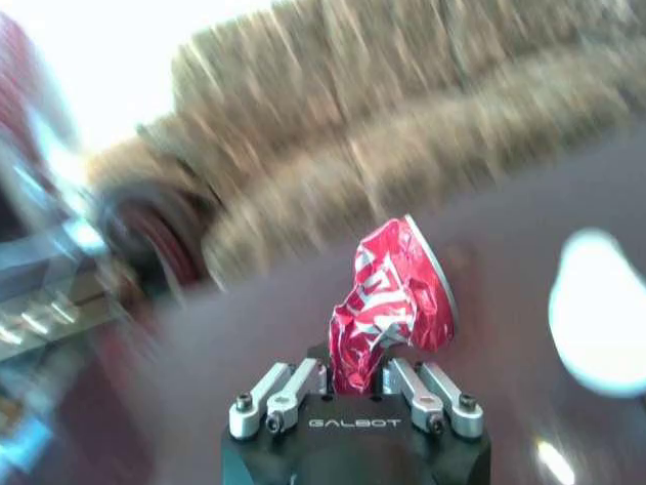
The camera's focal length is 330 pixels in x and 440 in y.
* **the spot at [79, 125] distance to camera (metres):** 1.816
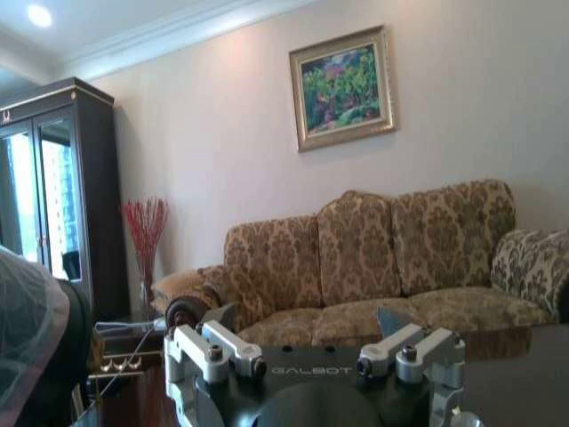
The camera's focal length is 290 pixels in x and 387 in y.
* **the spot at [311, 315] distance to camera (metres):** 1.863
